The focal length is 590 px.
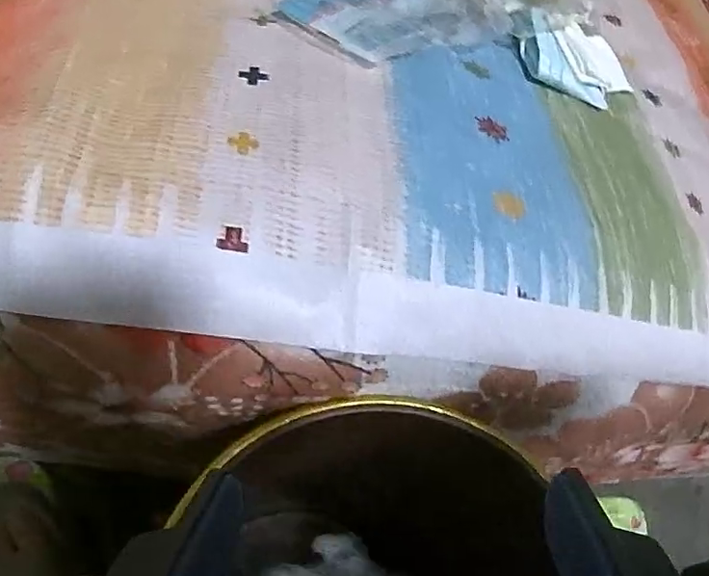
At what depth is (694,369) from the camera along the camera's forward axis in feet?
1.15

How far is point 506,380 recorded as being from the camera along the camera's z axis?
312 millimetres

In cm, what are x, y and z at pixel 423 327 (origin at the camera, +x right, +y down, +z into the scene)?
(3.3, 1.8, 28.0)

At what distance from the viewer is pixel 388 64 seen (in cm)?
34.8

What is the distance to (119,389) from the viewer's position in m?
0.26

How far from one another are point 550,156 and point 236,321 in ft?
0.73

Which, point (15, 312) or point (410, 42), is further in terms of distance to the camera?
point (410, 42)

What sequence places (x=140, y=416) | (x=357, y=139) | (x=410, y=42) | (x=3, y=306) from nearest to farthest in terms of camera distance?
(x=3, y=306) → (x=140, y=416) → (x=357, y=139) → (x=410, y=42)

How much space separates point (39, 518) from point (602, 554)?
0.47 meters

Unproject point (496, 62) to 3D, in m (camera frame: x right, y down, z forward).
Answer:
(0.099, -0.163, 0.393)

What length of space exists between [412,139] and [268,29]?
0.379ft

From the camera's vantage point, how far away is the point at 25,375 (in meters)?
0.24

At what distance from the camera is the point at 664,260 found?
34.8 centimetres

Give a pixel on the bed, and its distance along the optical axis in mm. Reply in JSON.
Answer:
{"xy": [93, 18], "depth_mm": 296}

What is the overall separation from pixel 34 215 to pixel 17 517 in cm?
31.2

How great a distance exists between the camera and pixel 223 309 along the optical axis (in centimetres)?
24.9

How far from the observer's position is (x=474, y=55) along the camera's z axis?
0.39 meters

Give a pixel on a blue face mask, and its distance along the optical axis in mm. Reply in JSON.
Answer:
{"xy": [563, 65], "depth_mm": 394}

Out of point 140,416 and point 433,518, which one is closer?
point 140,416
